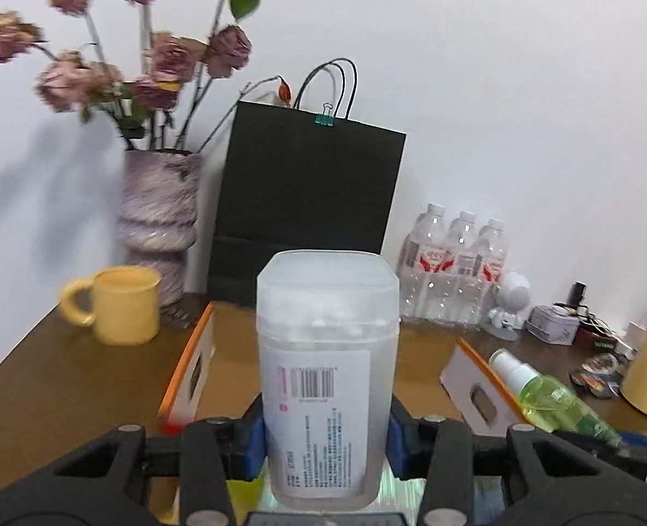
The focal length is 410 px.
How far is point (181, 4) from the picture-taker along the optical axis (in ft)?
1.88

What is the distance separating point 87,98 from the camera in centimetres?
43.5

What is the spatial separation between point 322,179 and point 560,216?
561mm

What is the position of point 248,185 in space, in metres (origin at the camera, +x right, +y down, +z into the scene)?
(-0.108, -0.114, 0.579)

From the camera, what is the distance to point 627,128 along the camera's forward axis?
75.9 centimetres

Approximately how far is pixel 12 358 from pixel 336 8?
2.381 feet

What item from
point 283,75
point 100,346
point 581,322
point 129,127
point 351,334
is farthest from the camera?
point 581,322

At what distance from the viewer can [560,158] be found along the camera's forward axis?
754 mm

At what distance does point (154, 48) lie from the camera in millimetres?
416

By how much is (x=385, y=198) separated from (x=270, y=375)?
20.81 inches

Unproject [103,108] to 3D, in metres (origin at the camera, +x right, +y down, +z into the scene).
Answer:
(-0.307, -0.224, 0.486)

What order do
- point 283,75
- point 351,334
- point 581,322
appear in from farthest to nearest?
1. point 581,322
2. point 283,75
3. point 351,334

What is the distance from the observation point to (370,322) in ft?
0.34

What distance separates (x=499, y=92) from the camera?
0.70 meters

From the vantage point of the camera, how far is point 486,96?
0.70m

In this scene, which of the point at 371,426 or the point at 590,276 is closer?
the point at 371,426

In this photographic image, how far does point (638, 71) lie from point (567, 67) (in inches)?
10.95

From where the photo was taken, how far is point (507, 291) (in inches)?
29.85

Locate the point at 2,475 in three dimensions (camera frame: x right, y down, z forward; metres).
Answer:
(-0.266, 0.164, 0.221)

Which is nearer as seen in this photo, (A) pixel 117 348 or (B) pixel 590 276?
(A) pixel 117 348

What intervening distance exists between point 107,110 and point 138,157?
0.284ft

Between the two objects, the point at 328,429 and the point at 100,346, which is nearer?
the point at 328,429

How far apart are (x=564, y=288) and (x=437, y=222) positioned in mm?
406
